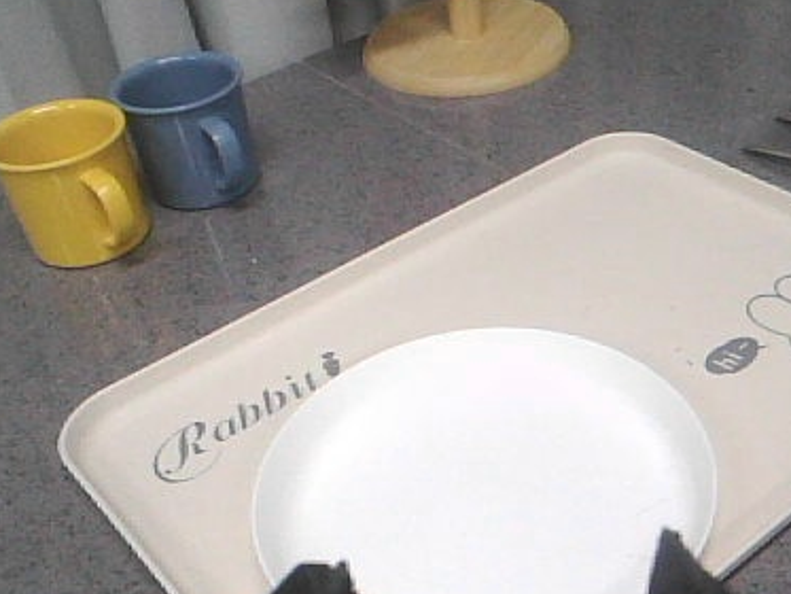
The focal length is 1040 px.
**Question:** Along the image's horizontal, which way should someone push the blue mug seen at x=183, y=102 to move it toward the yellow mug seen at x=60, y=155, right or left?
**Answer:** Left.

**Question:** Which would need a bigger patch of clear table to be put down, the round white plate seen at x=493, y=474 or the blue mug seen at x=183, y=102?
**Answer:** The round white plate.

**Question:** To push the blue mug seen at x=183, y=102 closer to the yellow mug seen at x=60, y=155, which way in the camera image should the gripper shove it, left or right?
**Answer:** Left.

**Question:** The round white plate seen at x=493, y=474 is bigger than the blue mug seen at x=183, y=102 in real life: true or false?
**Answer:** True.

